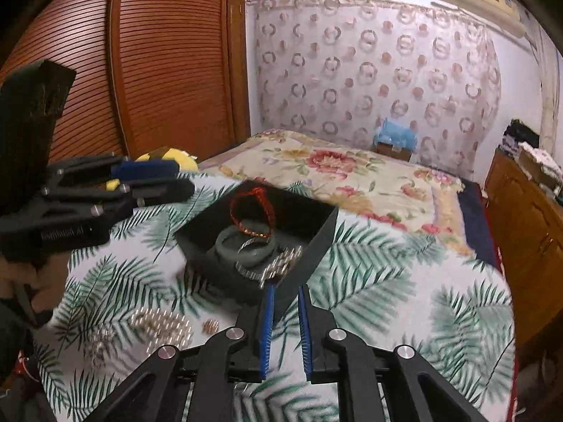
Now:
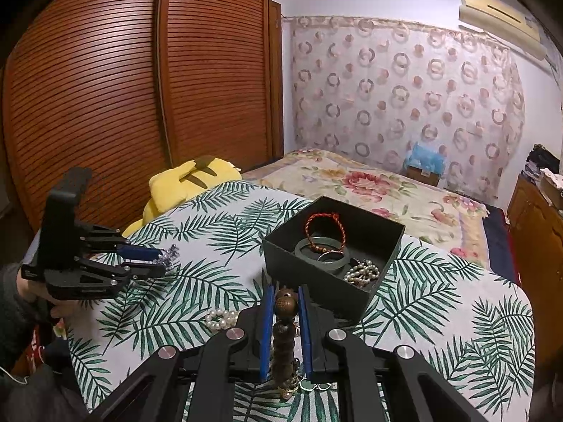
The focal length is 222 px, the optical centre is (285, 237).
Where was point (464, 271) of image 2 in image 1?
[421, 255]
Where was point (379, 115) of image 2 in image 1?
[346, 92]
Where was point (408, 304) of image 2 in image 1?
[344, 297]
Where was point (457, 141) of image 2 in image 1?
[429, 116]
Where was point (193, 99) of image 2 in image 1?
[148, 92]
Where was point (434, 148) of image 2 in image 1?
[404, 123]
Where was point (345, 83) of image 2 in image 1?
[310, 62]
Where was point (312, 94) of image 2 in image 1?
[277, 75]
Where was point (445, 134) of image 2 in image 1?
[415, 109]
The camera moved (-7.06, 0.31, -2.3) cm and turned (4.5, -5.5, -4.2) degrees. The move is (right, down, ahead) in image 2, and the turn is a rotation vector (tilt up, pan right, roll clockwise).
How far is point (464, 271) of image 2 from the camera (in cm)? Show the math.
In image 1: (421, 255)
Lens distortion: too large to triangulate
Estimated depth ≈ 24.9 cm
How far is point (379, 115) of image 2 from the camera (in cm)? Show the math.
In image 1: (346, 92)
Lens distortion: too large to triangulate
Estimated depth ≈ 166.6 cm
